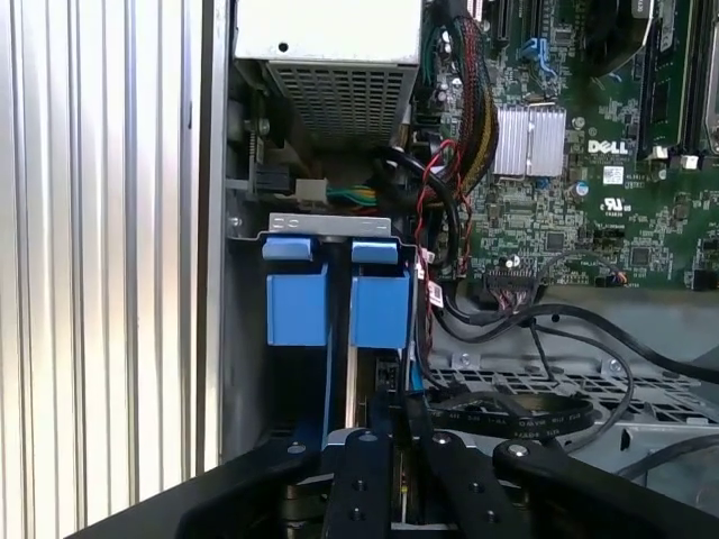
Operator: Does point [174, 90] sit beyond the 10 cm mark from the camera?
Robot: Yes.
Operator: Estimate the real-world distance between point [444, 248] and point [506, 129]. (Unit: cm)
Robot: Roughly 9.4 cm in a straight line.
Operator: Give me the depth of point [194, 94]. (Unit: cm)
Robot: 31.4 cm or so.
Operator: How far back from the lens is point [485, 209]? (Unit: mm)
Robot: Looks like 295 mm.
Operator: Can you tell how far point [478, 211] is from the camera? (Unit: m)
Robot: Around 0.295 m.
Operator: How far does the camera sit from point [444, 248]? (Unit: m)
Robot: Close to 0.260 m.
